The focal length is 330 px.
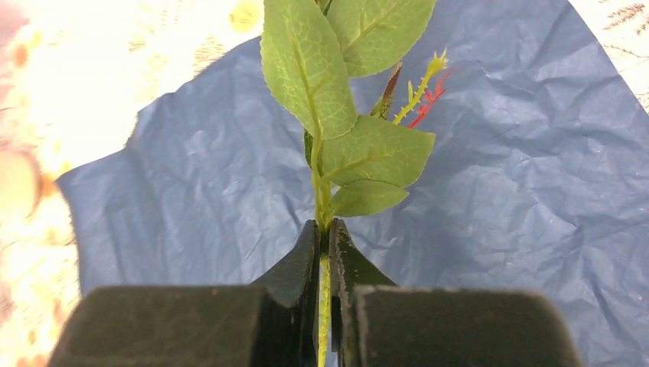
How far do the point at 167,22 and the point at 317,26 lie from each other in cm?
35.9

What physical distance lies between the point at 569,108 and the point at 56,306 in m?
0.602

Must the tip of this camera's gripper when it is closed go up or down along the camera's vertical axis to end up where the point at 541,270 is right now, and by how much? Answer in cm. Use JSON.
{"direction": "down", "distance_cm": 4.0}

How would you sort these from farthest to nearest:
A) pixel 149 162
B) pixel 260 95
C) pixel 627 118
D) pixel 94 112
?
pixel 94 112, pixel 149 162, pixel 260 95, pixel 627 118

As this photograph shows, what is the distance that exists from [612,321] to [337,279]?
0.779 ft

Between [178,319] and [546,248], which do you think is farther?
[546,248]

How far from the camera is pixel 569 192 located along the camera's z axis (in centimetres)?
22.7

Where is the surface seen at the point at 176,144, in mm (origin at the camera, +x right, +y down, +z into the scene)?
(-141, -40, 308)

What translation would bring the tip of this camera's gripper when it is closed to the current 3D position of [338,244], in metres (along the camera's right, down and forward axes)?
(0.004, 0.000, -0.041)

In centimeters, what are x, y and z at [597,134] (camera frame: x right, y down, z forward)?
(18.3, -3.6, 22.2)

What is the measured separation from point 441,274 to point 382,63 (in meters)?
0.193

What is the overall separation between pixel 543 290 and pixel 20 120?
0.668 metres

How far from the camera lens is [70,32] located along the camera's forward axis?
1.441 feet

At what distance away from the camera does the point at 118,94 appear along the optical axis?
0.400m

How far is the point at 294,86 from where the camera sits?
106mm

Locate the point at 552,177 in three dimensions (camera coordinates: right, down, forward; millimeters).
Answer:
(158, -7, 230)

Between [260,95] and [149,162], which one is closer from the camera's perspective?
[260,95]

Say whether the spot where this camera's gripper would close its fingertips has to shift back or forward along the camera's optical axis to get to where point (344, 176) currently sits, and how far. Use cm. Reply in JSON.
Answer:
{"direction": "back", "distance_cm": 3.1}

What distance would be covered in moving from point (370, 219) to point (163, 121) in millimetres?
213

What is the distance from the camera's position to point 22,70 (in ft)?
1.563

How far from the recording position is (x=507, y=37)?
0.798 ft

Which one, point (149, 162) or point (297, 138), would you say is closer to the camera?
point (297, 138)

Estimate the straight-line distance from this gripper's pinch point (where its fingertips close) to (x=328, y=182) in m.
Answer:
0.036

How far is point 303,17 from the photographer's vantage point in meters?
0.095

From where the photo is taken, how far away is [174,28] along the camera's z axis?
0.369 meters

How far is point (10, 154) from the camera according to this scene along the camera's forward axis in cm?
43.4

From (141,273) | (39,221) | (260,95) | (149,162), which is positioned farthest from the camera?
(39,221)
